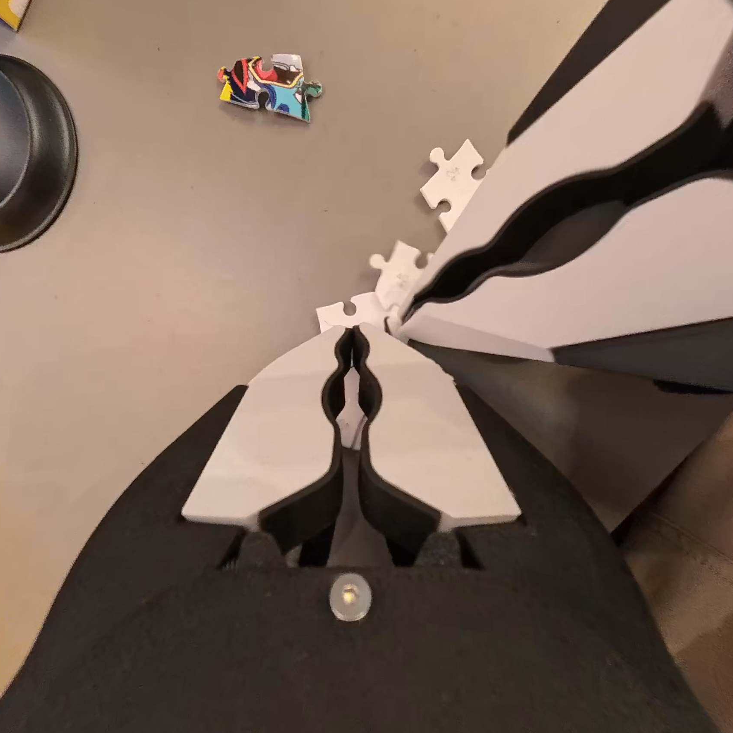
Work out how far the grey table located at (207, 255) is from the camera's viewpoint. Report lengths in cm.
15.0
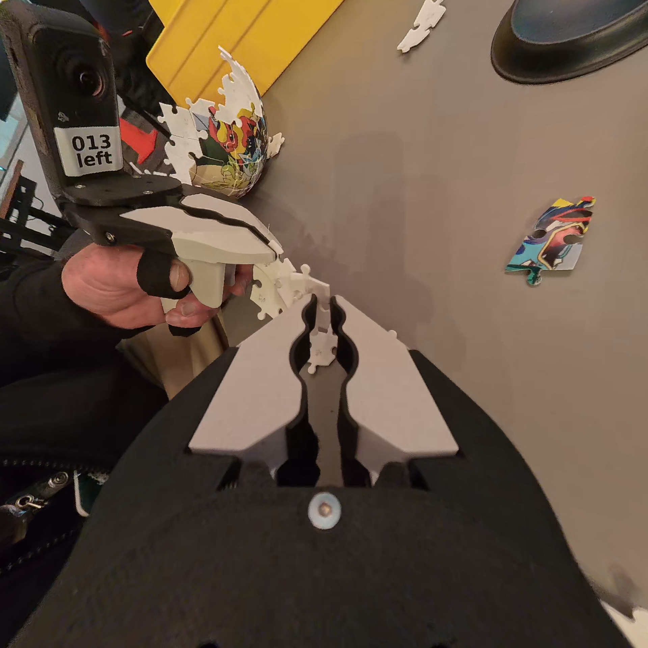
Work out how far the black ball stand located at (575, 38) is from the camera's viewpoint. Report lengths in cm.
13.7
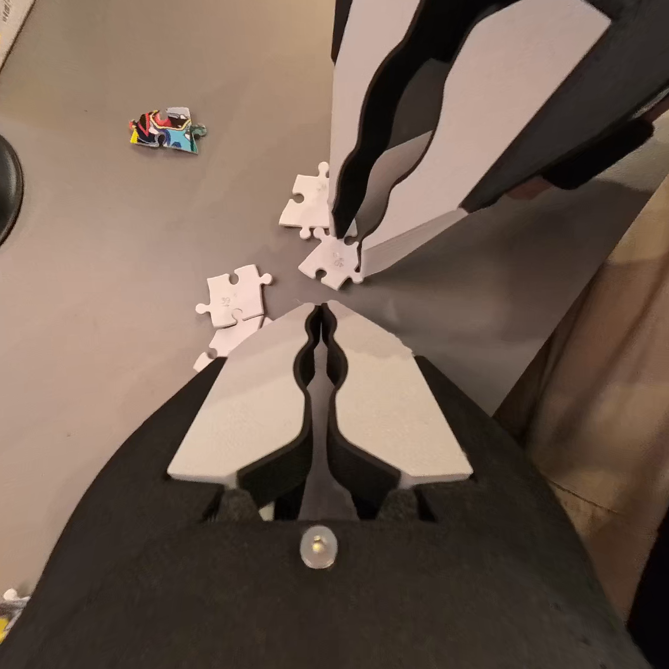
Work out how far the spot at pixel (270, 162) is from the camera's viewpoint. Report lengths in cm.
16.4
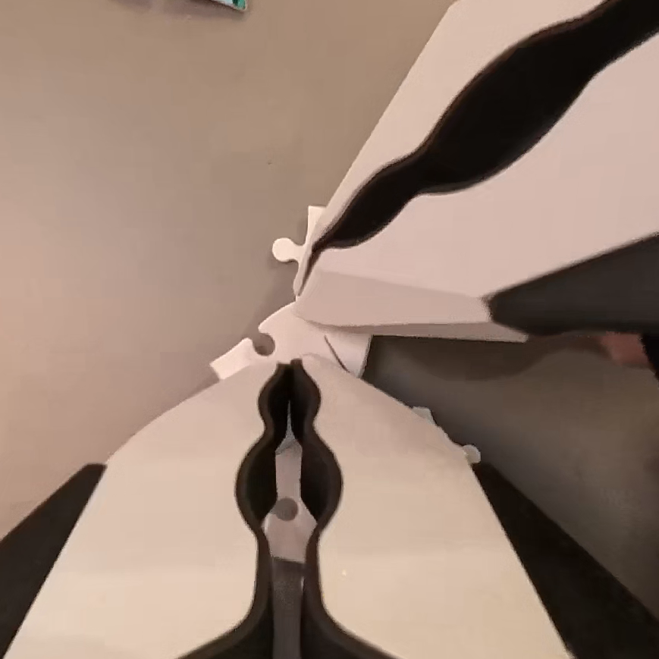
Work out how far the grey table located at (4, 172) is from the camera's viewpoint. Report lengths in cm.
16.2
